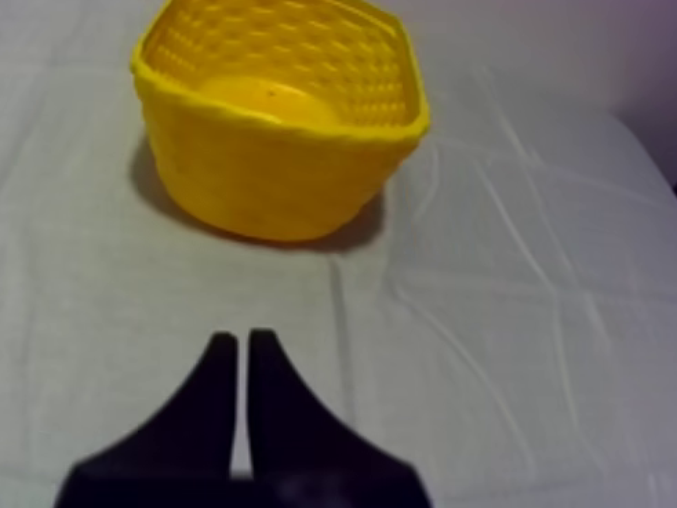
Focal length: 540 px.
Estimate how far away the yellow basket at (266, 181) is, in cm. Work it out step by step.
True size ~ 16.5 cm
Edge pixels: (144, 115), (429, 115)
Size in pixels = 429 - 144 = 285 px
Distance from the camera = focal length * true size / size in pixels = 540 * 16.5 / 285 = 31.3 cm
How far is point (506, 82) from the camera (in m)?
0.619
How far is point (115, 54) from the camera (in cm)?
46.0
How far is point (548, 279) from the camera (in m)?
0.394
